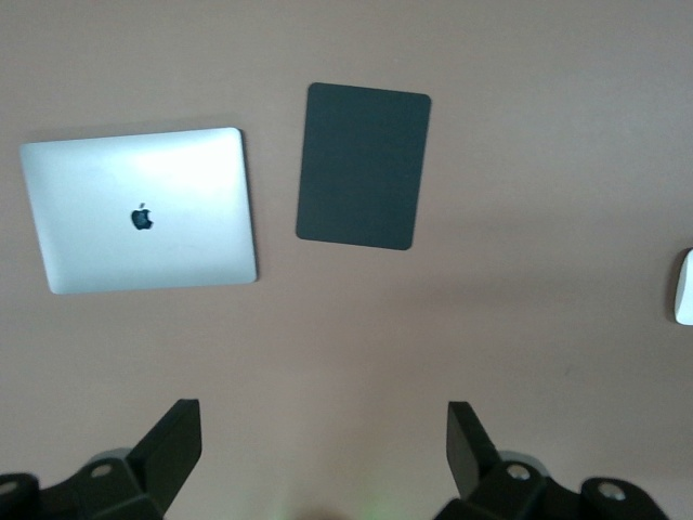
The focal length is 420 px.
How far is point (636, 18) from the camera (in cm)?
52.9
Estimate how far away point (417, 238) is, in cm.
58.9
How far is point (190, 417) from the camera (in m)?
0.141
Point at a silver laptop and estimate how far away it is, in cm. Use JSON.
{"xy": [138, 211], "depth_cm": 58.1}
